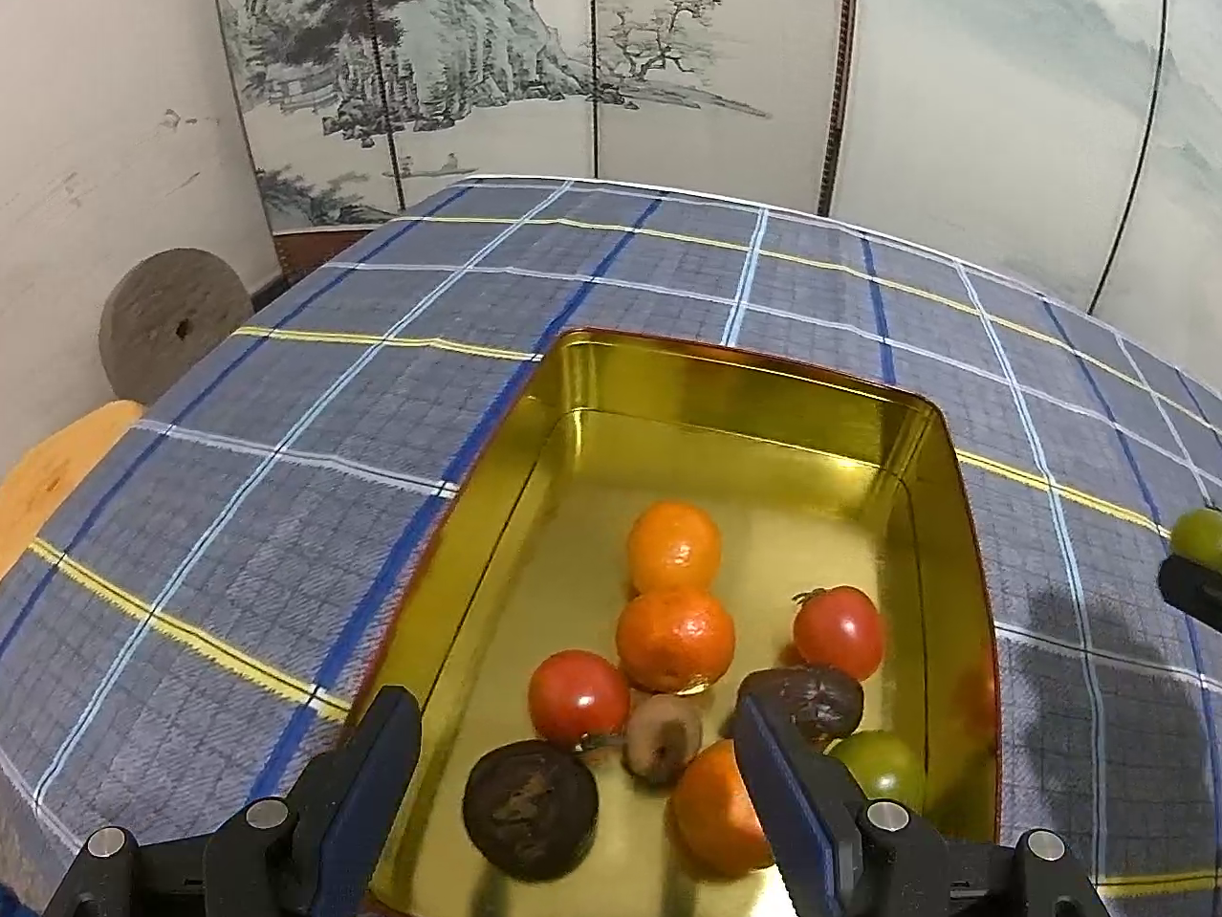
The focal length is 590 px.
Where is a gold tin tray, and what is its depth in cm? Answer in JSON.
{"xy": [829, 479], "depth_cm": 25.6}
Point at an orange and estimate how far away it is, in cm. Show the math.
Location: (675, 639)
Edge pixels: (616, 641), (734, 641)
Apparent span = 734 − 616 = 118 px
Actual span ≈ 3.7 cm
Depth = focal length × actual span ÷ apparent span = 590 × 3.7 ÷ 118 = 18.5 cm
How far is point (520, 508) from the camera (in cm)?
24.8
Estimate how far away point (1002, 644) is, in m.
0.197
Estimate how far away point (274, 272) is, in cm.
150.4
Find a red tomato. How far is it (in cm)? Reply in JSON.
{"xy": [840, 630], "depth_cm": 17.6}
